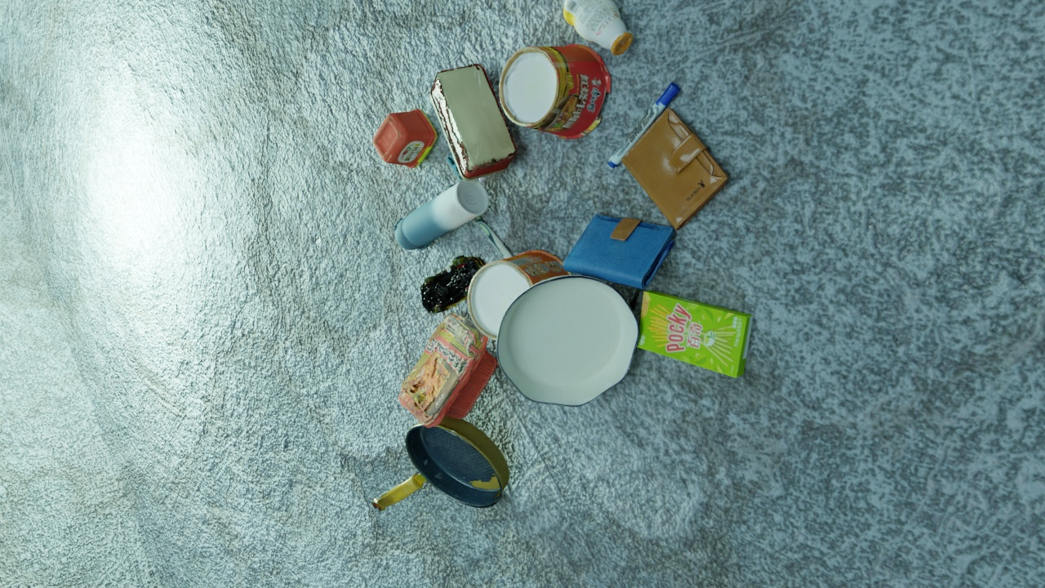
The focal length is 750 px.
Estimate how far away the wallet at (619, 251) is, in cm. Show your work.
Edge pixels: (577, 239), (664, 260)
Physical span across the view ≈ 12.5 cm
Span in pixels = √((664 − 577)² + (260 − 239)²) = 89 px
Depth = focal length × physical span / span in pixels = 750 × 12.5 / 89 = 105.3 cm
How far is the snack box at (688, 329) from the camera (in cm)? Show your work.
Edge pixels: (639, 320), (748, 346)
Physical span across the view ≈ 15.5 cm
Span in pixels = √((748 − 639)² + (346 − 320)²) = 112 px
Depth = focal length × physical span / span in pixels = 750 × 15.5 / 112 = 103.8 cm
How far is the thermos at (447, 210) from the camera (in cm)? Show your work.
Edge pixels: (396, 240), (485, 190)
Physical span across the view ≈ 17.5 cm
Span in pixels = √((485 − 396)² + (240 − 190)²) = 102 px
Depth = focal length × physical span / span in pixels = 750 × 17.5 / 102 = 128.7 cm
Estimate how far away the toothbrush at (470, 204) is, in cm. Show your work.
Edge pixels: (468, 180), (502, 257)
Physical span across the view ≈ 14.2 cm
Span in pixels = √((502 − 468)² + (257 − 180)²) = 84 px
Depth = focal length × physical span / span in pixels = 750 × 14.2 / 84 = 126.8 cm
